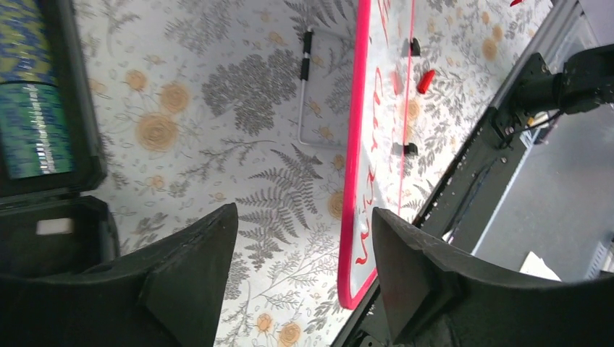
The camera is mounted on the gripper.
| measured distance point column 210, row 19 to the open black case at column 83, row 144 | 7.6 inches |
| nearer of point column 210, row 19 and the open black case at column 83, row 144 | The open black case at column 83, row 144 |
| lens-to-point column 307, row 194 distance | 15.6 inches |
